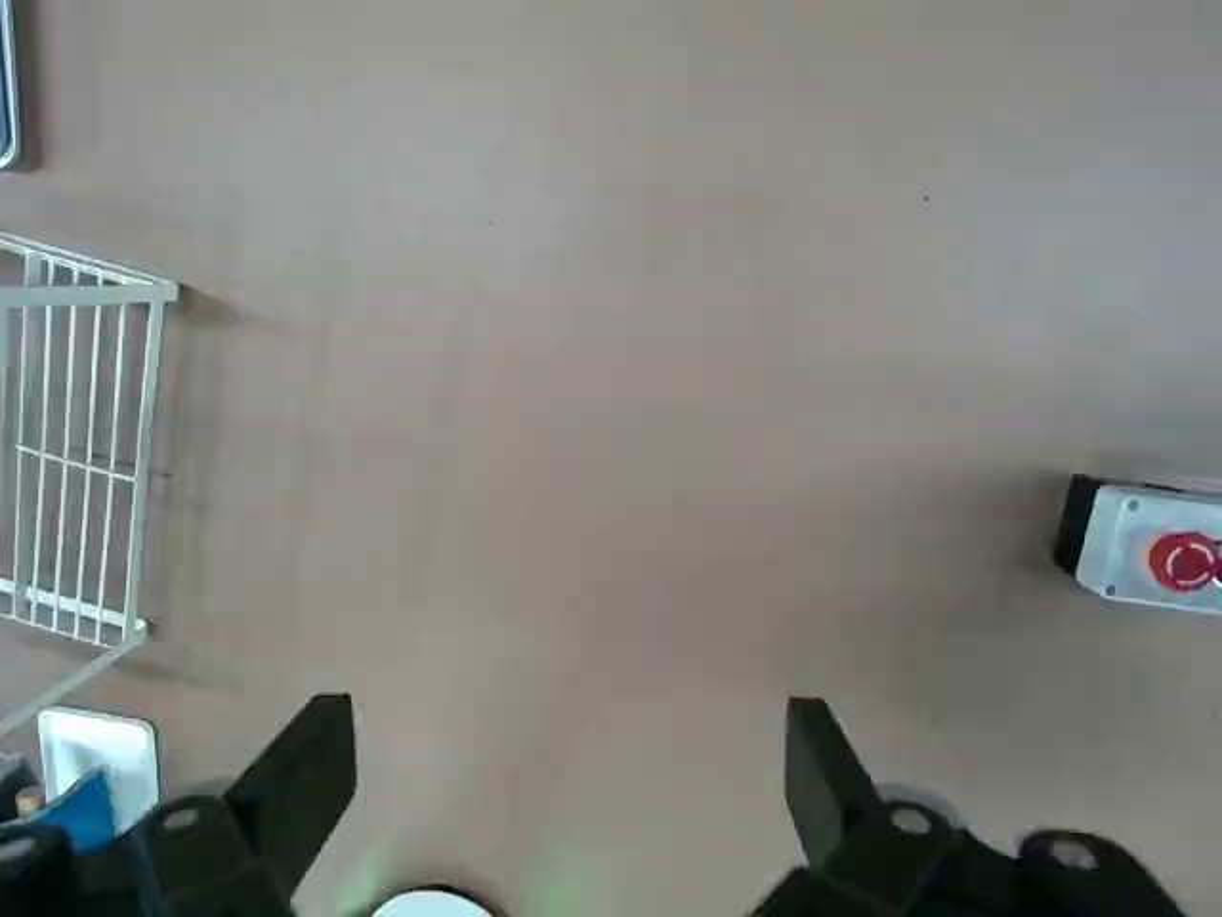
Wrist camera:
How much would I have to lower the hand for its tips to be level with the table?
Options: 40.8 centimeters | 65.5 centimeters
40.8 centimeters
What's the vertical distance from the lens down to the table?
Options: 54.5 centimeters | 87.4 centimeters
54.5 centimeters
